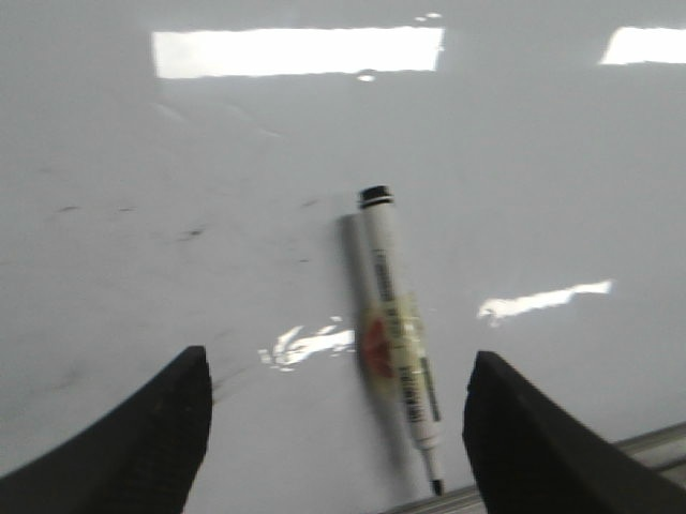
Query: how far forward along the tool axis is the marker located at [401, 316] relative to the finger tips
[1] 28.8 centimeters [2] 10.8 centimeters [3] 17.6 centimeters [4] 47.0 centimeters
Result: [2]
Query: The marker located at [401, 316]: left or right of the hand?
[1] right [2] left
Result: [1]
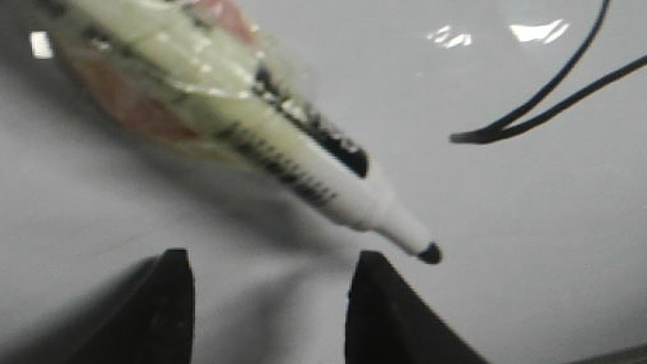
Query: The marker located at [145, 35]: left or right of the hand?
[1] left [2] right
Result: [1]
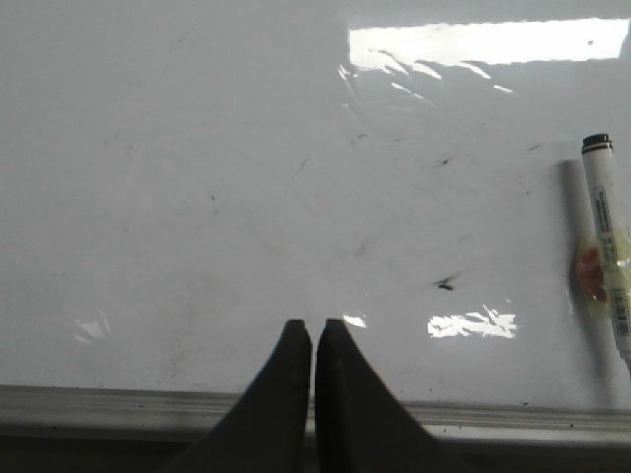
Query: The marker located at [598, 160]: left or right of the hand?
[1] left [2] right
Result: [2]
